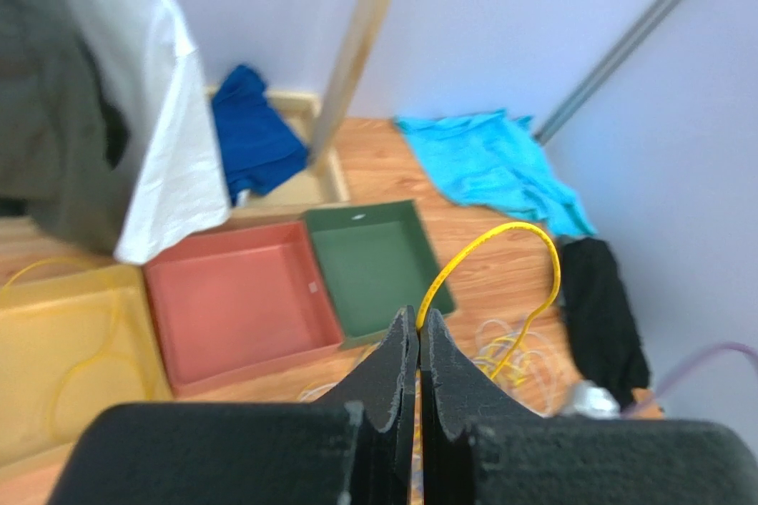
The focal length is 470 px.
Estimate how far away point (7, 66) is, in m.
0.31
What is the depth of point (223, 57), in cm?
66.5
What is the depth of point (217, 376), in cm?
51.7
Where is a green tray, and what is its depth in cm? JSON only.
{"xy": [372, 247], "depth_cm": 75.0}
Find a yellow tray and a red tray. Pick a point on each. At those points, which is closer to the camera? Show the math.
Yellow tray: pixel (35, 327), depth ≈ 51.3 cm
Red tray: pixel (245, 317), depth ≈ 61.5 cm
Comparison: 51.3 < 61.5
Closer: yellow tray
